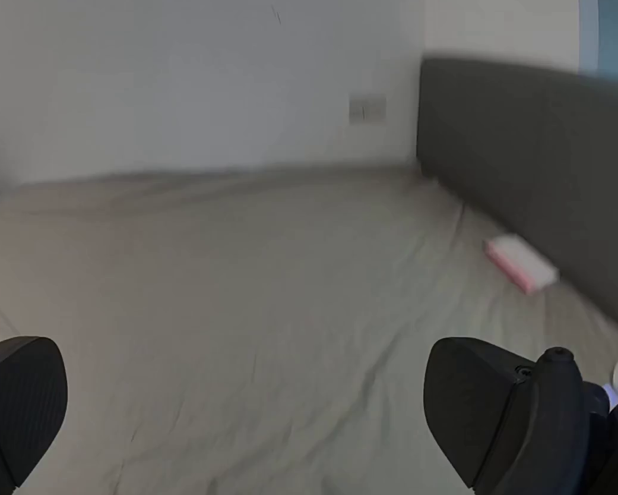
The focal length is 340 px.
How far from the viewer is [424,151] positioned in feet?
4.686

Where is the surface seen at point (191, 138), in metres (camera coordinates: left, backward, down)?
(0.495, -1.309, -0.458)

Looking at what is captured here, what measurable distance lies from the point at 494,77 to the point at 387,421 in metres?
0.999

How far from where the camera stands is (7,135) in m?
1.084

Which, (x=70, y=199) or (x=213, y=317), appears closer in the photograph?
(x=213, y=317)

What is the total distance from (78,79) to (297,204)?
107.1 cm

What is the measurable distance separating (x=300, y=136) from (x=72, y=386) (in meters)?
1.252

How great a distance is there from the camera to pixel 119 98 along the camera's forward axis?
114.7cm

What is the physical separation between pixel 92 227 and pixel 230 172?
2.071 ft

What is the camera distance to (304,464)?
17.15 inches

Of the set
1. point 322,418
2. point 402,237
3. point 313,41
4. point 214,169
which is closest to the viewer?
point 322,418

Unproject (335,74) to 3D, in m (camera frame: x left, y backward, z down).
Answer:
(-0.131, -1.291, -0.716)

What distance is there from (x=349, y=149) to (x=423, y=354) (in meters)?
1.079

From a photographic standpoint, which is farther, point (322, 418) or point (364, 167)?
point (364, 167)

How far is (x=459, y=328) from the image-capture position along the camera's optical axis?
0.672m

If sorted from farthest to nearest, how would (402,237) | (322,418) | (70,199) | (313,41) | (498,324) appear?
(313,41) → (70,199) → (402,237) → (498,324) → (322,418)

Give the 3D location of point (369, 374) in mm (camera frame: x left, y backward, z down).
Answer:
(-113, -583, 227)

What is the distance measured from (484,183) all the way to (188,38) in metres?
1.241

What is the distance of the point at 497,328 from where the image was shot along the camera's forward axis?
0.661 m

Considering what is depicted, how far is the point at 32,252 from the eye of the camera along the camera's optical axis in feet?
2.570

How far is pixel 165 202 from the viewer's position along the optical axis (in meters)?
1.120

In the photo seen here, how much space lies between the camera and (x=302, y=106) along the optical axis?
1.337m

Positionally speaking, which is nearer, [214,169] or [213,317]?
[213,317]
